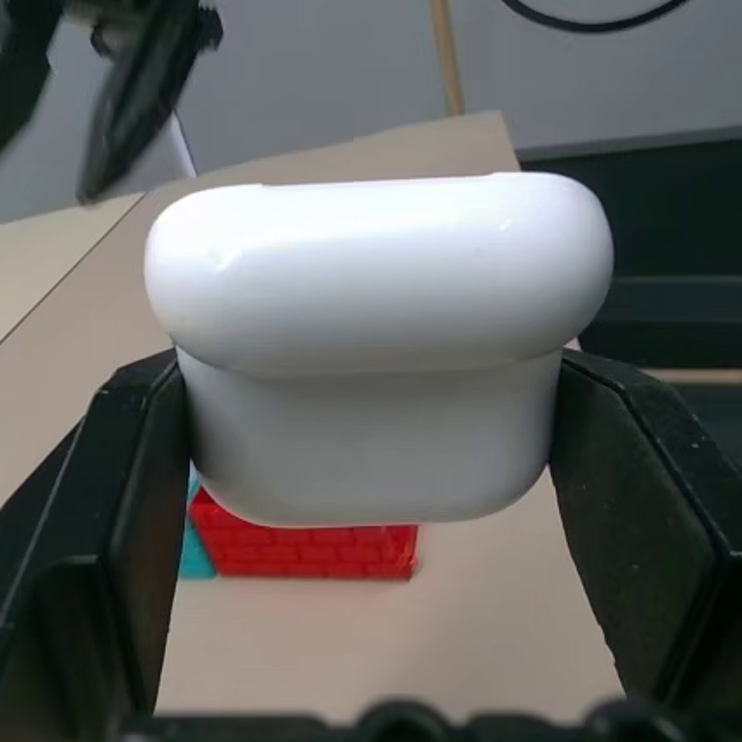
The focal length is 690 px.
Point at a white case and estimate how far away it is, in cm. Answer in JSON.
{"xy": [378, 357], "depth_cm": 7.5}
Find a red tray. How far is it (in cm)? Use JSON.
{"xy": [309, 544], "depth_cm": 22.5}
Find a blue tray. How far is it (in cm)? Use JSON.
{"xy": [199, 551], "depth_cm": 23.9}
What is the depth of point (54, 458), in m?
0.071
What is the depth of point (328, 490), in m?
0.089
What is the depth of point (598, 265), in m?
0.072
